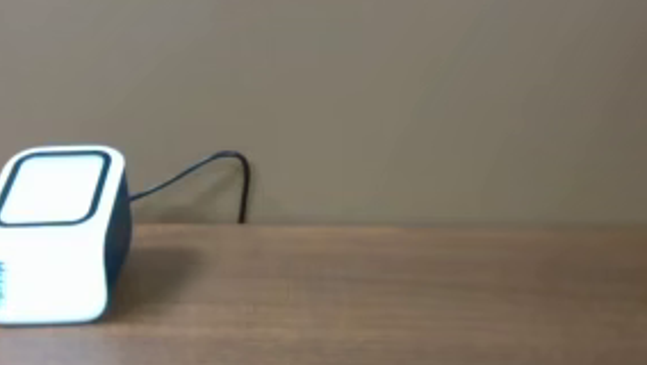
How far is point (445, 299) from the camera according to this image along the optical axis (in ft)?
1.68

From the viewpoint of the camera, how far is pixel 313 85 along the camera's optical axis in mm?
605

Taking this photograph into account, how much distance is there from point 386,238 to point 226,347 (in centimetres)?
18.9

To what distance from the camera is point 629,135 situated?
0.59 meters

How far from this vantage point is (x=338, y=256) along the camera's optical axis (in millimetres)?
582

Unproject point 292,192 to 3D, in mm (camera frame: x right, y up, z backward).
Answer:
(-26, -10, -641)

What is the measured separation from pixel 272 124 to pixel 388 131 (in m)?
0.10

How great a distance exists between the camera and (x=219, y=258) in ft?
1.92

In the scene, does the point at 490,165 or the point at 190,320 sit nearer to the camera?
the point at 190,320

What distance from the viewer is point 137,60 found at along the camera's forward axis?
2.007 feet

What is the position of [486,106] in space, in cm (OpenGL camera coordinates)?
(13.2, 6.1, -59.7)

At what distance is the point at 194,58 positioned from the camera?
60.6 centimetres

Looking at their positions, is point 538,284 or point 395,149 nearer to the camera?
point 538,284

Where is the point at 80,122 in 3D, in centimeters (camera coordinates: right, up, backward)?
(-20.4, 5.0, -63.7)

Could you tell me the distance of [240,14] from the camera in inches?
23.23

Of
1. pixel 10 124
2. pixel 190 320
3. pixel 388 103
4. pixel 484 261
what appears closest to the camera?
pixel 190 320

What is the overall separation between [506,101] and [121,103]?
0.32 meters

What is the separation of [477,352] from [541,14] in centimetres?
27.0

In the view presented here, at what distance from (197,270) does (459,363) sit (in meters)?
0.22

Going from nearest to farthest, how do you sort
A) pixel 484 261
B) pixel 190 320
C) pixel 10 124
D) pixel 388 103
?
pixel 190 320
pixel 484 261
pixel 388 103
pixel 10 124

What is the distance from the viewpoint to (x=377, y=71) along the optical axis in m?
0.59

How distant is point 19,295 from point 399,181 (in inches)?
12.12

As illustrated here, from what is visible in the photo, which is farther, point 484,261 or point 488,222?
point 488,222
